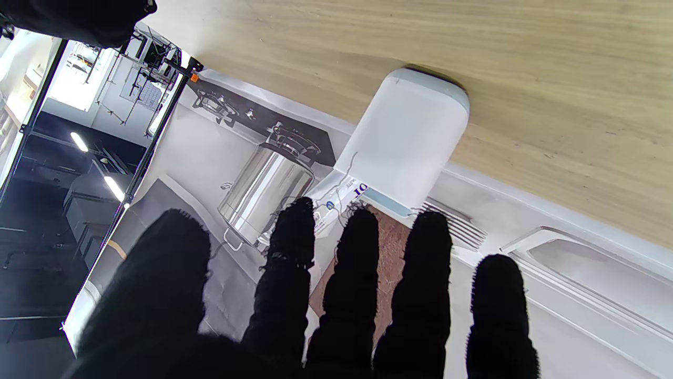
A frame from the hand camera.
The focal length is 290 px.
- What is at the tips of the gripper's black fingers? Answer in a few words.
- a white object with rounded corners
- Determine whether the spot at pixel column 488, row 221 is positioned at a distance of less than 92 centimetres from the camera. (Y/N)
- Y
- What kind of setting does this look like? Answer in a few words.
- a kitchen counter with a stove
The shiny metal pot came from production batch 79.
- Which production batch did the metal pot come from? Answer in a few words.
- batch 79
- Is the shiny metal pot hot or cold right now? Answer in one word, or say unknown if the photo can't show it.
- unknown
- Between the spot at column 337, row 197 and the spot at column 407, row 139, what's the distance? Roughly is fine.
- 8 centimetres
